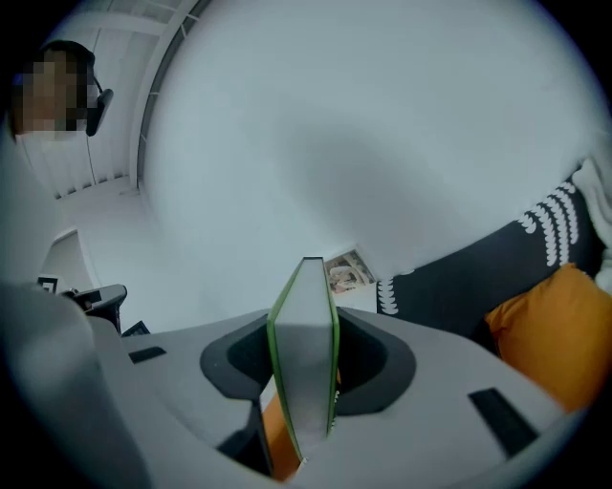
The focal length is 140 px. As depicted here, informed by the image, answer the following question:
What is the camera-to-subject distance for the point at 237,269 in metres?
0.768

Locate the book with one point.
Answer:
[307, 315]

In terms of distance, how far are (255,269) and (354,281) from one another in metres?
0.472

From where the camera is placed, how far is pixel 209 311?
1.471m

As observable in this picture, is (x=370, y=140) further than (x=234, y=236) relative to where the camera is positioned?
No

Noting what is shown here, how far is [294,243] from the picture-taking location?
1.713 feet

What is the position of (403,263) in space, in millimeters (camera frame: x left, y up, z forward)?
(-287, -64, 379)

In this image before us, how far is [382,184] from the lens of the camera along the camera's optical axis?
0.332 metres

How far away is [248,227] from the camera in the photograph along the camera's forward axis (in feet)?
1.964

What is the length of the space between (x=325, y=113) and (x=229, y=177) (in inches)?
17.39

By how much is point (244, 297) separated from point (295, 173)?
825 mm

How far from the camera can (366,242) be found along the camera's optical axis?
16.04 inches

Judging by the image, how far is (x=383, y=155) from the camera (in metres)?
0.302

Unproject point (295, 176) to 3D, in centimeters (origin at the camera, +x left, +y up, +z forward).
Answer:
(3.4, 20.2, 42.3)

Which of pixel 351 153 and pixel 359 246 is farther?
pixel 359 246

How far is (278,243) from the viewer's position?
0.555 m

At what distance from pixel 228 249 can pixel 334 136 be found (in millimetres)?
723

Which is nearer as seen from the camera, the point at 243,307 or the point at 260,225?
the point at 260,225
